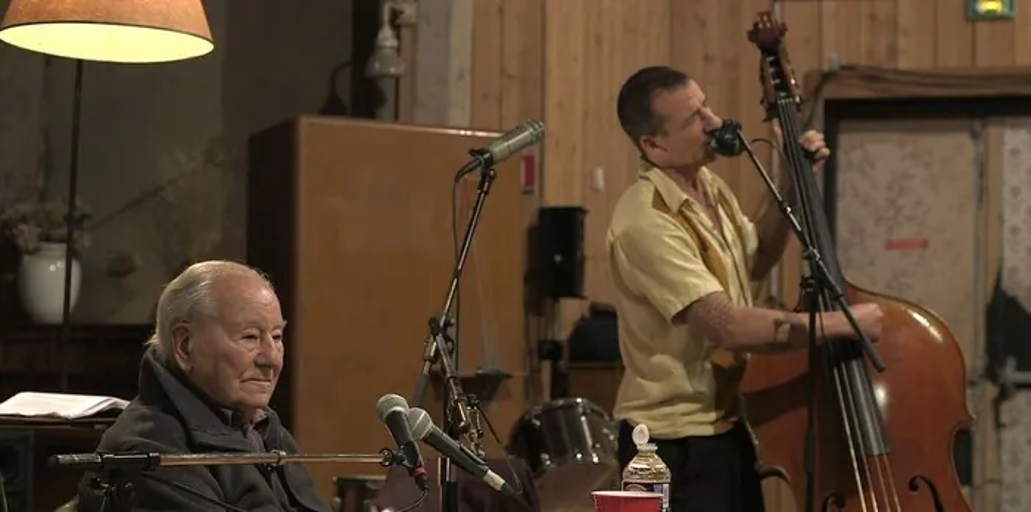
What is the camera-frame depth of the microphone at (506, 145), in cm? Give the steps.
Opposite edges: (457, 172), (544, 126)
True size across the view ~ 21.3 cm
Size in pixels = sqrt((544 - 457)**2 + (172 - 126)**2) = 98 px
Focal length ~ 3040 px
Depth = focal length * true size / size in pixels = 3040 * 21.3 / 98 = 660.7 cm
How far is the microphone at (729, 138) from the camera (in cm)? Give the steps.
Opposite edges: (727, 119), (727, 157)
True size across the view ~ 8.3 cm
Size in pixels = 157 - 119 = 38 px
Depth = focal length * true size / size in pixels = 3040 * 8.3 / 38 = 664.0 cm
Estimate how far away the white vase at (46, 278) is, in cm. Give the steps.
Opposite edges: (50, 242), (50, 324)
True size across the view ~ 25.7 cm
Size in pixels = 324 - 242 = 82 px
Depth = focal length * true size / size in pixels = 3040 * 25.7 / 82 = 952.8 cm
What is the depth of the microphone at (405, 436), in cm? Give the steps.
Opposite edges: (382, 396), (428, 489)
True size across the view ~ 14.3 cm
Size in pixels = sqrt((428 - 382)**2 + (489 - 396)**2) = 104 px
Depth = focal length * true size / size in pixels = 3040 * 14.3 / 104 = 418.0 cm
